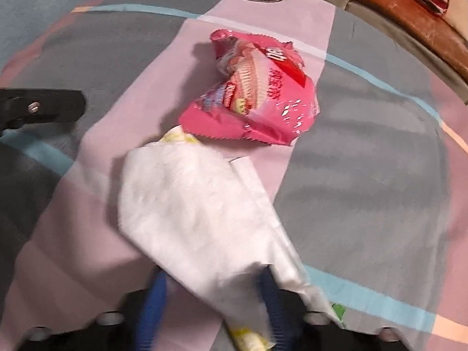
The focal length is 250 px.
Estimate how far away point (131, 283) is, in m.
0.128
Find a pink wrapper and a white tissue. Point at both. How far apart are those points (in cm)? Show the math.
Pink wrapper: at (254, 98), depth: about 12.5 cm
White tissue: at (193, 208), depth: about 11.7 cm
Difference in the image plane: about 6.8 cm
Depth difference = 12.5 - 11.7 = 0.8 cm
Distance = sqrt(difference in the image plane^2 + depth difference^2) = sqrt(6.8^2 + 0.8^2) = 6.8 cm
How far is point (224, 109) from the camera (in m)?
0.131
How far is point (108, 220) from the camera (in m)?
0.139
